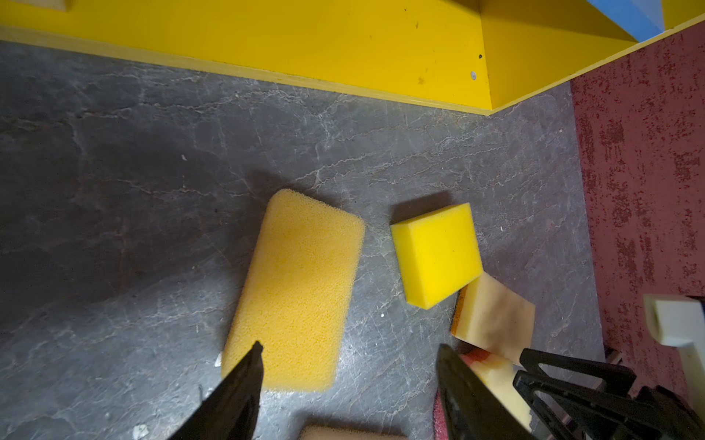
Along the gripper's forward direction, how far do the fingertips have left to the golden sponge at (x=298, y=290)?
(A) 6.1 cm (B) 3.4 cm
(A) 6.1 cm

Should the hand be moved left or right to match up with the golden sponge at (x=298, y=290)?
(A) left (B) right
(A) left

